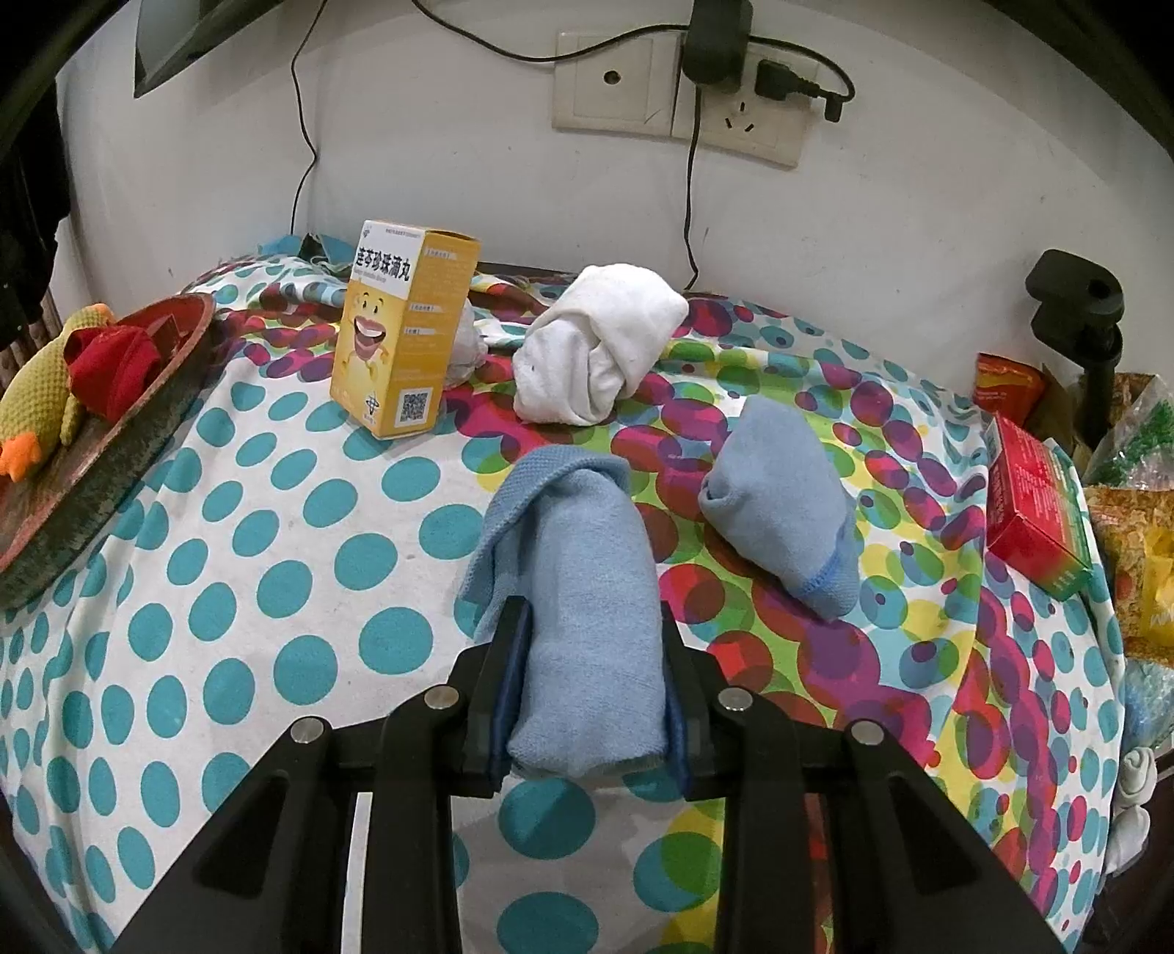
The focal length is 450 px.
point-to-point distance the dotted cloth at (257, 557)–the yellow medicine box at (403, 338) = 4 in
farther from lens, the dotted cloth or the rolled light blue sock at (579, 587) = the dotted cloth
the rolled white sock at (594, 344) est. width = 2 in
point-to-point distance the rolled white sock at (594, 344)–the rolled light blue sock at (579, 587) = 5 in
